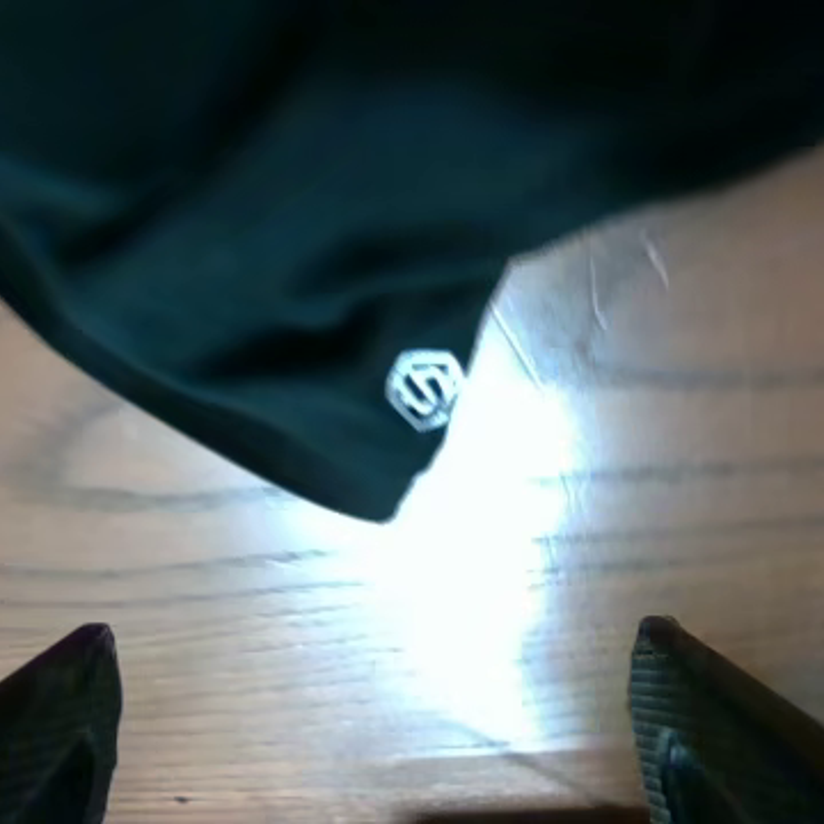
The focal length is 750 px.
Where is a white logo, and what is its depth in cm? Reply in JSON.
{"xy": [424, 385], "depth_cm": 15.7}
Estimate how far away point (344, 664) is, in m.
0.22
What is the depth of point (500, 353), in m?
0.17
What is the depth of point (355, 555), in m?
0.20
